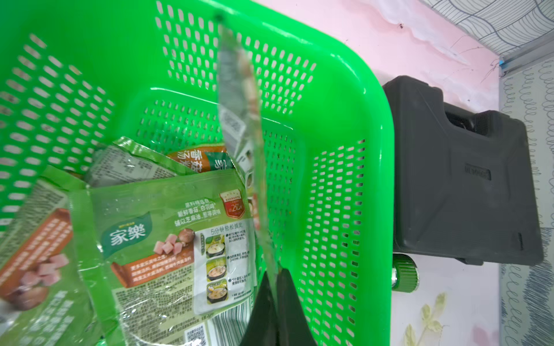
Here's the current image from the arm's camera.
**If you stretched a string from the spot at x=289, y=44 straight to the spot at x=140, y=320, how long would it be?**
It's about 8.6 inches.

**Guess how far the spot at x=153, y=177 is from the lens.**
About 6.0 inches from the camera.

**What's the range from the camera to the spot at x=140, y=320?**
About 5.2 inches from the camera.

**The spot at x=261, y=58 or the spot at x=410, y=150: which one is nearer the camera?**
I'd say the spot at x=261, y=58.

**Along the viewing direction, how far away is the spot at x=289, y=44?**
Maybe 6.1 inches.

